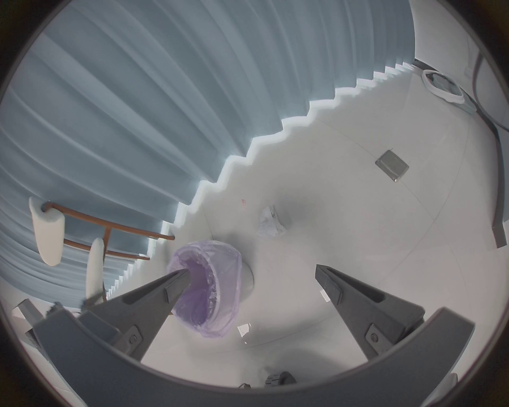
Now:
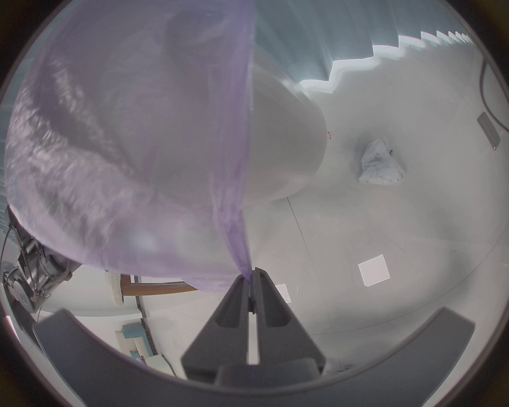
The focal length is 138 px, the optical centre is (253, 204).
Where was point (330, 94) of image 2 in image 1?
[250, 165]
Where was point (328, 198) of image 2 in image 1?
[240, 247]
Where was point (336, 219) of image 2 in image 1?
[245, 261]
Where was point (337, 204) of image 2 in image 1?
[245, 251]
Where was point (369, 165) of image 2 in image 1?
[260, 225]
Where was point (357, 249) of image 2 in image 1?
[260, 280]
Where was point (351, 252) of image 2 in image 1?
[257, 282]
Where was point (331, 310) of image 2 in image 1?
[252, 325]
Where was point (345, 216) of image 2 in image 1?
[251, 258]
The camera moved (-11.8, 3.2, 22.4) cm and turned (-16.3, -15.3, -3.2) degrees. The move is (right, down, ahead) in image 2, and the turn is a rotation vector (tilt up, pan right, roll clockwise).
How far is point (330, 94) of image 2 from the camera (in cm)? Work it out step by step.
Match in image 1: (250, 165)
Lens distortion: too large to triangulate
Depth by eye ≈ 37.8 cm
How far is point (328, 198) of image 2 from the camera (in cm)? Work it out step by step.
Match in image 1: (240, 247)
Lens distortion: too large to triangulate
Depth by eye ≈ 36.0 cm
